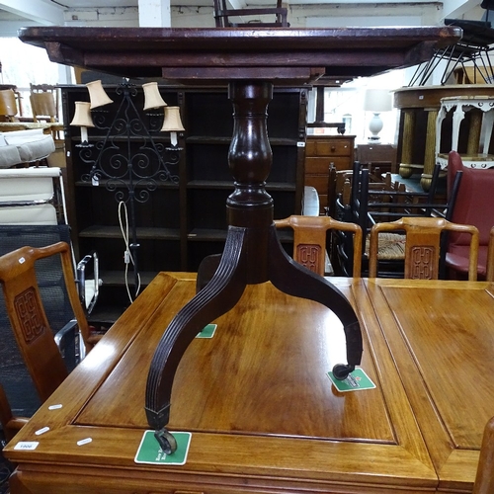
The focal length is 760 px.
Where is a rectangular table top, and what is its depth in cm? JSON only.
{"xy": [241, 49], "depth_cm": 143.4}
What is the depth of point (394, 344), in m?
1.700
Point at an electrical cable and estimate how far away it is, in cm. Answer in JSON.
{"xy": [127, 249], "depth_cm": 325.3}
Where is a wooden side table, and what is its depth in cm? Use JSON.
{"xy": [247, 148], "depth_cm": 154.0}
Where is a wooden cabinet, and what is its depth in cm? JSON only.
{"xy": [193, 192], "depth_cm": 341.2}
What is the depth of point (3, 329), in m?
2.283
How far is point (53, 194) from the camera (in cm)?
266.2
